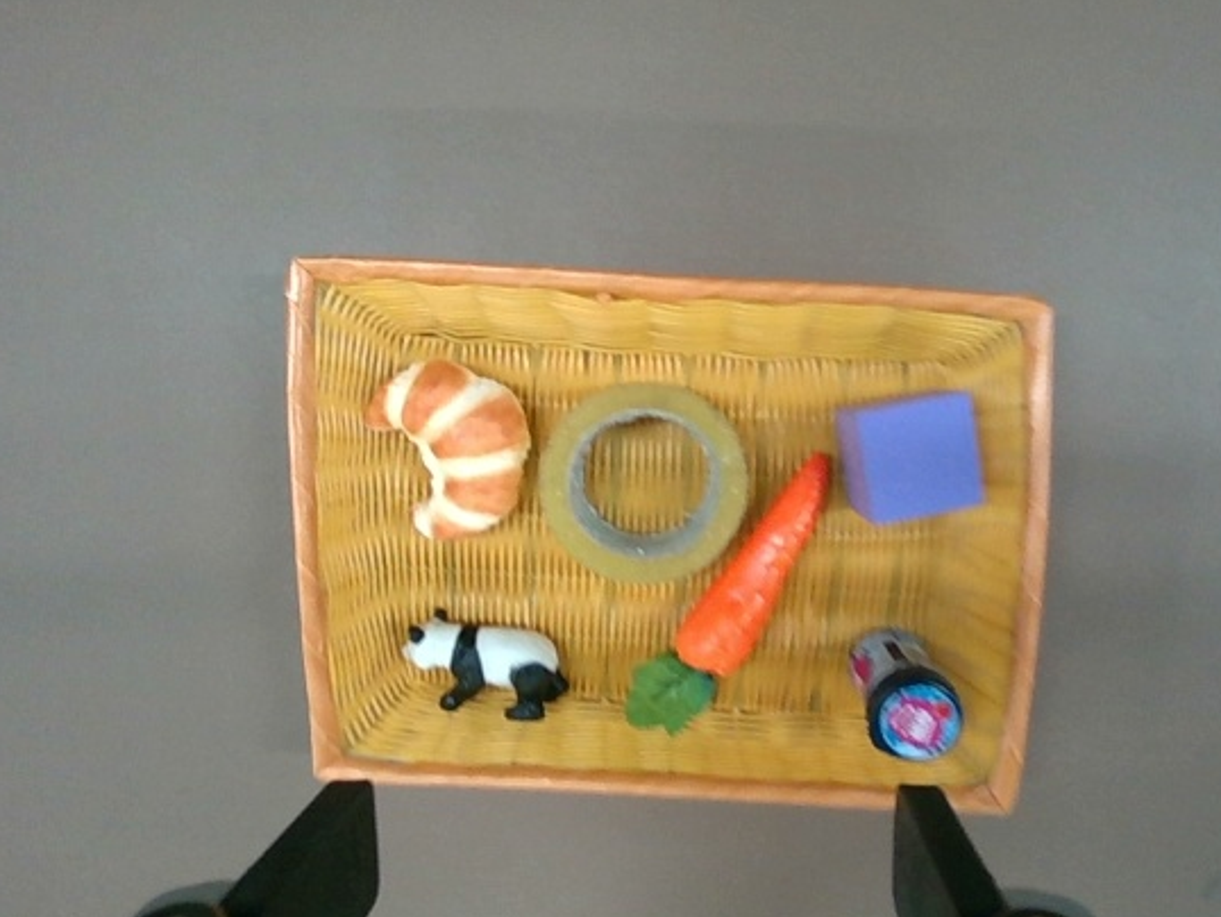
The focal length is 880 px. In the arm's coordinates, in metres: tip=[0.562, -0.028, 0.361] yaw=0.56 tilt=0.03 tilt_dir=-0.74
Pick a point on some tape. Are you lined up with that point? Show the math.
Tape: pixel (629, 557)
Spot straight below the gripper: (667, 548)
Gap right in the picture ≈ -0.021 m
Gap up in the picture ≈ -0.003 m
Picture right, in the arm's axes = (cos(yaw), sin(yaw)) = (cos(0.56), sin(0.56)) = (0.847, 0.531)
Picture up, in the arm's axes = (-sin(yaw), cos(yaw)) = (-0.531, 0.847)
Move = gap right · picture right + gap up · picture up = -0.021 · (0.847, 0.531) + (-0.003) · (-0.531, 0.847) = (-0.016, -0.014) m
Goal = tip + move = (0.562, -0.028) + (-0.016, -0.014) = (0.546, -0.042) m
Length of the move = √((-0.016)² + (-0.014)²) = 0.021 m
Lined up (within 0.02 m)? 0.021 ≥ 0.02, so no
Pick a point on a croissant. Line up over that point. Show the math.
Croissant: pixel (464, 421)
Spot straight below the gripper: (667, 548)
Gap right in the picture ≈ -0.107 m
Gap up in the picture ≈ 0.072 m
Picture right, in the arm's axes = (cos(yaw), sin(yaw)) = (cos(0.56), sin(0.56)) = (0.847, 0.531)
Picture up, in the arm's axes = (-sin(yaw), cos(yaw)) = (-0.531, 0.847)
Move = gap right · picture right + gap up · picture up = -0.107 · (0.847, 0.531) + 0.072 · (-0.531, 0.847) = (-0.129, 0.004) m
Goal = tip + move = (0.562, -0.028) + (-0.129, 0.004) = (0.433, -0.024) m
Length of the move = √((-0.129)² + 0.004²) = 0.129 m
Lined up before the move (within 0.02 m)? 0.129 ≥ 0.02, so no
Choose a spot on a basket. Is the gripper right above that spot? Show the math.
Basket: pixel (781, 352)
Spot straight below the gripper: (667, 548)
Gap right in the picture ≈ 0.067 m
Gap up in the picture ≈ 0.107 m
Picture right, in the arm's axes = (cos(yaw), sin(yaw)) = (cos(0.56), sin(0.56)) = (0.847, 0.531)
Picture up, in the arm's axes = (-sin(yaw), cos(yaw)) = (-0.531, 0.847)
Move = gap right · picture right + gap up · picture up = 0.067 · (0.847, 0.531) + 0.107 · (-0.531, 0.847) = (0.000, 0.126) m
Goal = tip + move = (0.562, -0.028) + (0.000, 0.126) = (0.562, 0.098) m
Length of the move = √(0.000² + 0.126²) = 0.126 m
Lined up (within 0.02 m)? 0.126 ≥ 0.02, so no
